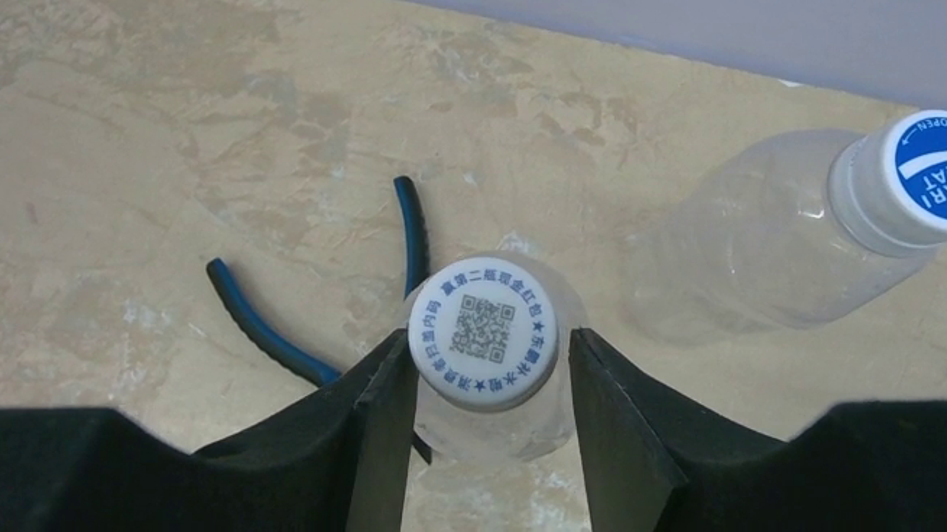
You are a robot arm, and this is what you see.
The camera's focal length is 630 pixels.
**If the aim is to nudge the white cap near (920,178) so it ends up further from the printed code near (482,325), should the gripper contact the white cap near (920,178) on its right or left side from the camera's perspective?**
Left.

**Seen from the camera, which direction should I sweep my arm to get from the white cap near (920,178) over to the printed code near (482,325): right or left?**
Left.

